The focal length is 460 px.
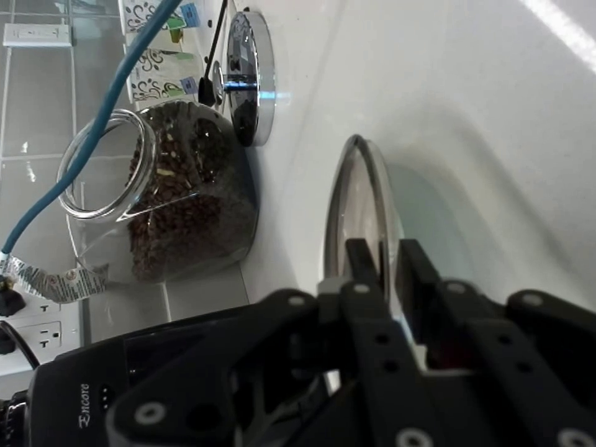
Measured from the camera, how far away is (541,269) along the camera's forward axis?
0.162 m

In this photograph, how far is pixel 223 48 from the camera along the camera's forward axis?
563mm

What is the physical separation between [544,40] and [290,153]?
257 mm

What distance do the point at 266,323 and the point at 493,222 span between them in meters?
0.113

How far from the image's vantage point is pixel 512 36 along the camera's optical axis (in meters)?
0.163

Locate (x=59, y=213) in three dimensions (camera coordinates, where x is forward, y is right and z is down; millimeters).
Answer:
(656, -343, -15)

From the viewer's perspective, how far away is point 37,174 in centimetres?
69.3

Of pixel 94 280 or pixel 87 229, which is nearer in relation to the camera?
pixel 87 229

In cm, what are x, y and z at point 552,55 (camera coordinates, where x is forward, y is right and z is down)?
(14.9, 8.3, -5.5)

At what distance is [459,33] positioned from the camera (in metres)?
0.187

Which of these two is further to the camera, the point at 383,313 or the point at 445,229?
the point at 445,229

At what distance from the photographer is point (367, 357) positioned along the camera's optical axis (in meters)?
0.092

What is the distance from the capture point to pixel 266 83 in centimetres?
41.2

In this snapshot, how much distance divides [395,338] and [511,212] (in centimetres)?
9.8

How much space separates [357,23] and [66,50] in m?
0.825

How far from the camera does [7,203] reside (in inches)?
25.63

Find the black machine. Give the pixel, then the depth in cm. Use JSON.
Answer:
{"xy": [83, 385], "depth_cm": 33.2}

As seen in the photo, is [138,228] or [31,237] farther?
[31,237]

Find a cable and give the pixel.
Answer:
[117, 87]
